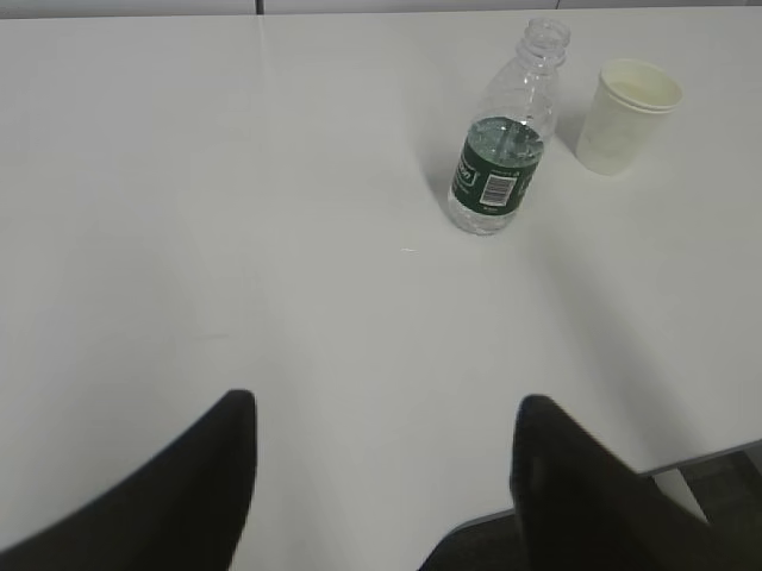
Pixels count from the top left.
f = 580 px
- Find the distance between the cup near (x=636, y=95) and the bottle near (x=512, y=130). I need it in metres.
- 0.170 metres
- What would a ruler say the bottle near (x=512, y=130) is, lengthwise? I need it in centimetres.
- 15.4 centimetres
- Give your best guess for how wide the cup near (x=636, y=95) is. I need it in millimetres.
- 58 millimetres
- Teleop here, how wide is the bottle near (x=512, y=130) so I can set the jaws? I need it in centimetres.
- 5.0 centimetres
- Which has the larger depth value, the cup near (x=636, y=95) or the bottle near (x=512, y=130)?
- the cup
